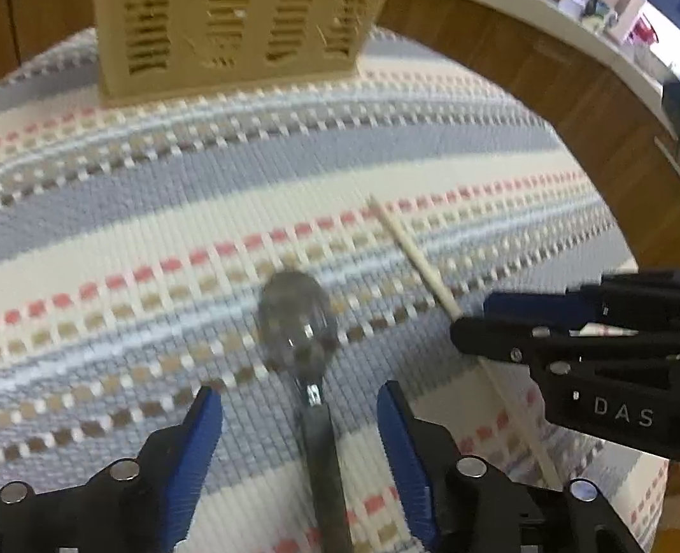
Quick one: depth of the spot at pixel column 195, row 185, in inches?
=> 7.2 inches.
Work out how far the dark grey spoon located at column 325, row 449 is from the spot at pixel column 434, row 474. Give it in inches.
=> 2.8 inches.
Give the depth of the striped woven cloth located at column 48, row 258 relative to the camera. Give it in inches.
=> 5.5 inches.
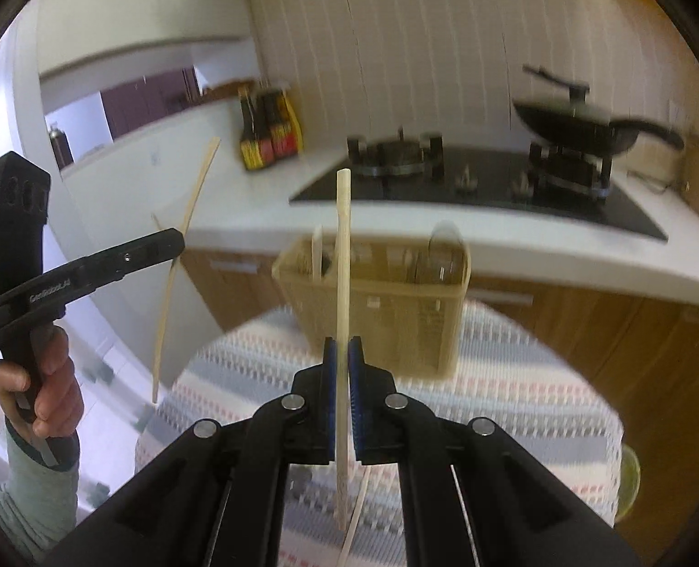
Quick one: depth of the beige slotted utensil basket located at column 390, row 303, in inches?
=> 9.3 inches.
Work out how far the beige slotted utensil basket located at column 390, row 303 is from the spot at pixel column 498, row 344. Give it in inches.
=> 7.2 inches.
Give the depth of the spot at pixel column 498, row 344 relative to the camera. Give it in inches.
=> 12.4 inches.
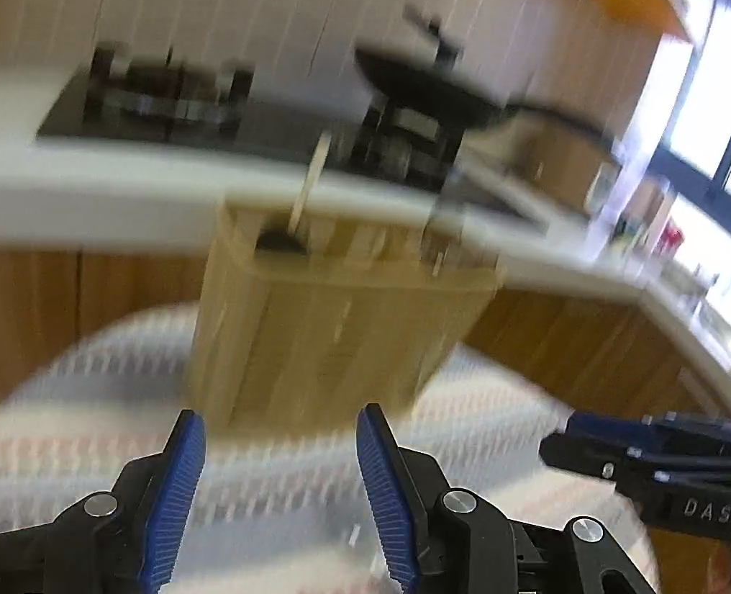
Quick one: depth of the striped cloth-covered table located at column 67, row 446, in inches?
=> 8.4 inches.
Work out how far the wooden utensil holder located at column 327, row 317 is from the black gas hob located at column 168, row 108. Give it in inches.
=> 14.9 inches.
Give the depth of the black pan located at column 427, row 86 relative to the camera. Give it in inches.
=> 24.1 inches.
